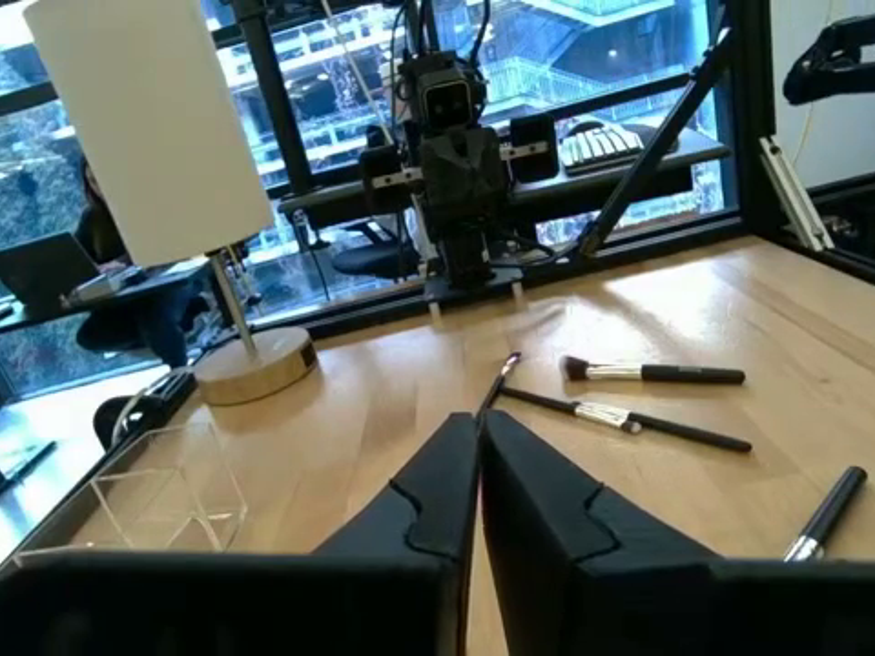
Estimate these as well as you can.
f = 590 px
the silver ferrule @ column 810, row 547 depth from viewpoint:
28cm.
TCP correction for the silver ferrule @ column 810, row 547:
17cm right, 14cm down.
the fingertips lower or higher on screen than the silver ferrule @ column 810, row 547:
Higher.
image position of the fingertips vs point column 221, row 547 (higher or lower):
Higher.
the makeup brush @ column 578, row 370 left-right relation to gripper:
Right.
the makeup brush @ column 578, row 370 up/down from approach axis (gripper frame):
14cm down.
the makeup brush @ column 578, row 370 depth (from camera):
50cm.
